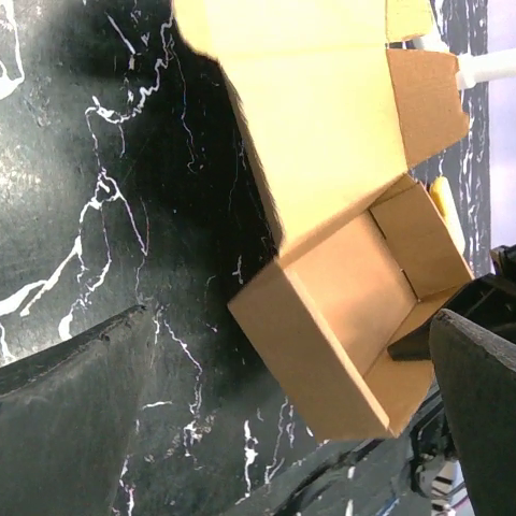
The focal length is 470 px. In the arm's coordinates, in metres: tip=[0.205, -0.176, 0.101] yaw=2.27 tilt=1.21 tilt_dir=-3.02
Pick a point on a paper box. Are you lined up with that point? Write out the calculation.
Paper box: at (348, 102)
Where the gripper would land if lowered straight down: (119, 306)
Gap right in the image ≈ 0.108 m
Gap up in the image ≈ 0.110 m
Image right, in the arm's axes = (cos(yaw), sin(yaw)) = (cos(2.27), sin(2.27)) = (-0.644, 0.765)
Image up, in the arm's axes = (-sin(yaw), cos(yaw)) = (-0.765, -0.644)
Move = gap right × image right + gap up × image up = 0.108 × (-0.644, 0.765) + 0.110 × (-0.765, -0.644) = (-0.154, 0.012) m
Goal = tip + move = (0.205, -0.176) + (-0.154, 0.012) = (0.051, -0.164) m
Length of the move = √((-0.154)² + 0.012²) = 0.154 m
Lined up (within 0.02 m)? 0.154 ≥ 0.02, so no
